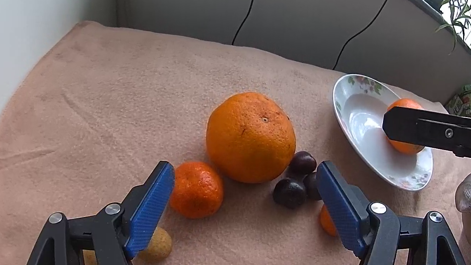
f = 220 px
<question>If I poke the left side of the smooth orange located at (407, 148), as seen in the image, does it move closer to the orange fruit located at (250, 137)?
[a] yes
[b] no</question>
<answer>b</answer>
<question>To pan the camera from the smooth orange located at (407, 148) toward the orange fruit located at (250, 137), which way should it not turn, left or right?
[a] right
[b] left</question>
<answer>a</answer>
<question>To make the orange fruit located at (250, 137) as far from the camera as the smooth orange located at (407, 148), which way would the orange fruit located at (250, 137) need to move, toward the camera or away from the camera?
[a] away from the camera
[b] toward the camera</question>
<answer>a</answer>
